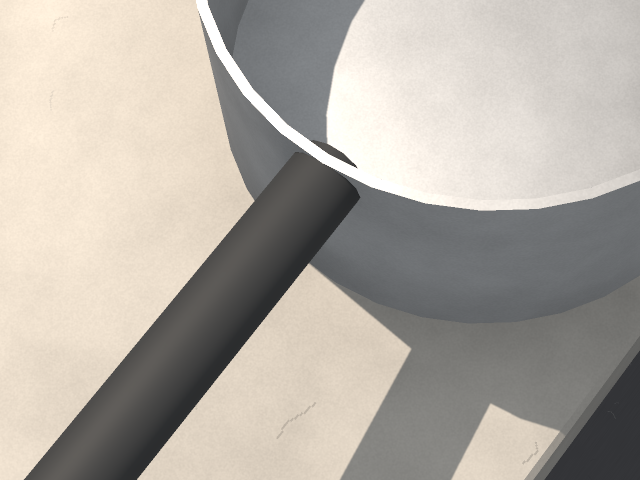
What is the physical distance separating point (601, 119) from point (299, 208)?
148 mm

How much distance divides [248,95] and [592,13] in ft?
0.512

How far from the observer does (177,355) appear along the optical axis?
51.7cm

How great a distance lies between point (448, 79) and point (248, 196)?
7.4 cm

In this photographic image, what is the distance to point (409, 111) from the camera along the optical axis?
65.5cm

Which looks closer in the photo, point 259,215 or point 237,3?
point 259,215

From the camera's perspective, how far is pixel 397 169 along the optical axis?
648mm

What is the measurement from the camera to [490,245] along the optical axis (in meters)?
0.568

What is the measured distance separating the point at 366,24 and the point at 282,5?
0.028 metres

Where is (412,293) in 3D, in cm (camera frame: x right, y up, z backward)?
(2.8, -1.6, -61.6)

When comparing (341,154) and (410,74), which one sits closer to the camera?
(341,154)

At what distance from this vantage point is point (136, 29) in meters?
0.674

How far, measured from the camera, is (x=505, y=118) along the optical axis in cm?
65.3

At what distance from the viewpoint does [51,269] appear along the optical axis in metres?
0.643

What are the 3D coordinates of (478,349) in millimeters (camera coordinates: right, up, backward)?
(48, -33, -629)

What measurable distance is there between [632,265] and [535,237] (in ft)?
0.220

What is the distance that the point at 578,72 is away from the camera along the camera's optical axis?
2.160 ft

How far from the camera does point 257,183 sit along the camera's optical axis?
623 mm

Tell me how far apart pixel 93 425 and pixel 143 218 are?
152 millimetres

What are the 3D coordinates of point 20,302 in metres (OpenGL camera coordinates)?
(-0.093, -0.019, -0.639)

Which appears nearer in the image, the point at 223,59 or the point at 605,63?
the point at 223,59
